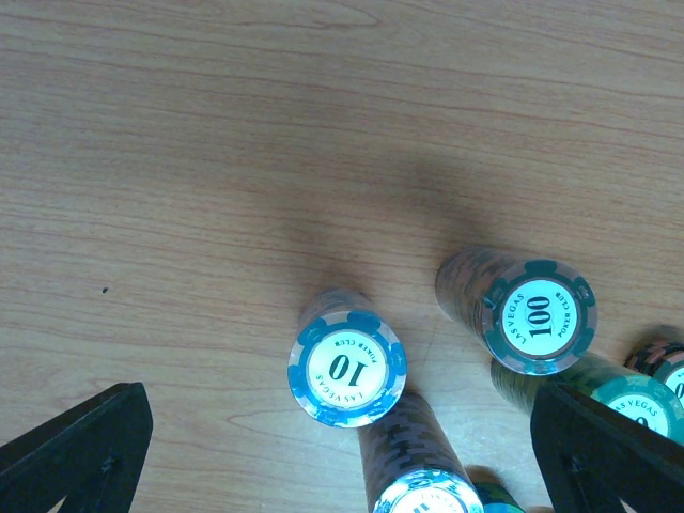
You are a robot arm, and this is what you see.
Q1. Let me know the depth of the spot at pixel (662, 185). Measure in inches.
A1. The spot at pixel (662, 185) sits about 8.1in away.

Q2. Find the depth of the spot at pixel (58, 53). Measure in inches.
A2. Approximately 7.7in.

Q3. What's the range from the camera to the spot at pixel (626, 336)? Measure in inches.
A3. 8.2in.

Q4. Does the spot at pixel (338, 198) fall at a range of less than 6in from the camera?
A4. no

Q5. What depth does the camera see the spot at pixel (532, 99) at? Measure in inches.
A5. Close to 7.9in.

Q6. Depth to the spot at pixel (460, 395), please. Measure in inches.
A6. I'd estimate 8.2in.

